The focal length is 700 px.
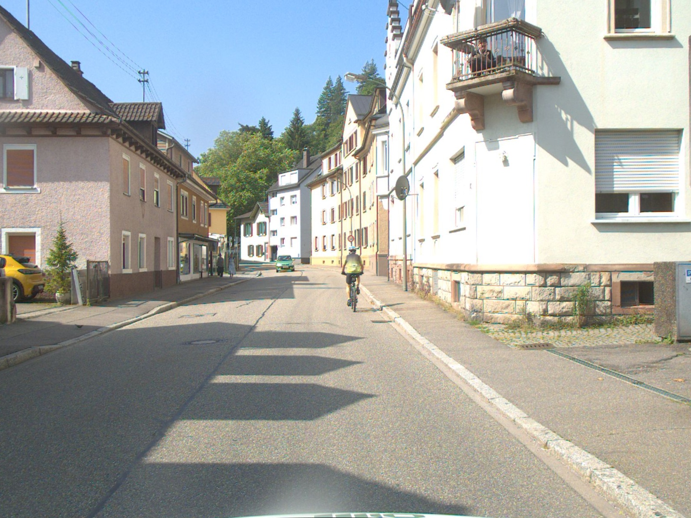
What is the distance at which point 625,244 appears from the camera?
46.0 ft

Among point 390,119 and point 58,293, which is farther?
point 390,119

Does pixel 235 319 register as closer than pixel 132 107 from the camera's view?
Yes

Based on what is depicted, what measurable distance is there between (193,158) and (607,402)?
128ft

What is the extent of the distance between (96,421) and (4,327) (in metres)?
9.51

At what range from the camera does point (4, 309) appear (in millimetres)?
15365

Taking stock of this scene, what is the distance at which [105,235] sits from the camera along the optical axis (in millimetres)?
23140

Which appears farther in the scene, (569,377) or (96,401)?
(569,377)

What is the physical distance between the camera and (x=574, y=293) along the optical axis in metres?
13.8

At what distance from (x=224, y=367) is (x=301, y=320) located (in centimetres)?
693

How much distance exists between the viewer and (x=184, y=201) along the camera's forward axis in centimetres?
3793

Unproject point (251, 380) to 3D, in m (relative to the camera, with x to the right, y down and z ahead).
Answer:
(-1.16, 1.43, 8.65)

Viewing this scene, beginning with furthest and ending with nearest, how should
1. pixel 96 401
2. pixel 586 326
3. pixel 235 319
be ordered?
1. pixel 235 319
2. pixel 586 326
3. pixel 96 401

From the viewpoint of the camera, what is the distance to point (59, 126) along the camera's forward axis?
22.7 m

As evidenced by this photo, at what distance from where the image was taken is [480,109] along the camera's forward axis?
14637mm

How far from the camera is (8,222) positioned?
2293 cm

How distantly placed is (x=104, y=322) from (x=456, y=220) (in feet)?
30.2

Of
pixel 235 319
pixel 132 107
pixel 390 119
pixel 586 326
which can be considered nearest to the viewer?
pixel 586 326

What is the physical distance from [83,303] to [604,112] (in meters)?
15.4

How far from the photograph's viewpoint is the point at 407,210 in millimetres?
28548

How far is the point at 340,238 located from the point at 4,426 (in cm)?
6571

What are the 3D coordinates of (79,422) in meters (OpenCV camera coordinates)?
(-2.55, 1.49, 6.65)

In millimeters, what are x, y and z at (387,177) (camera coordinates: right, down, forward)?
(2212, -4102, 36961)
